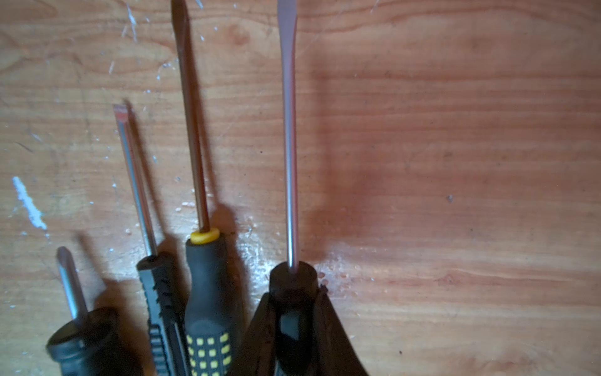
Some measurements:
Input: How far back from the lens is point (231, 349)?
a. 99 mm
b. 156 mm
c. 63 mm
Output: a
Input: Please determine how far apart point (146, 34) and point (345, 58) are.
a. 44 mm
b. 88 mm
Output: b
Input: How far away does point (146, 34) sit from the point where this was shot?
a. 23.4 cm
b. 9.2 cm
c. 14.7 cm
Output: b
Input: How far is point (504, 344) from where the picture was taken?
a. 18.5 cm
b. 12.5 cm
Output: b
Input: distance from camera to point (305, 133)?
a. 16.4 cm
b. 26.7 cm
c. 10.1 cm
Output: c
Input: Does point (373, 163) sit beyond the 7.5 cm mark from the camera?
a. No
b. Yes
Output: b
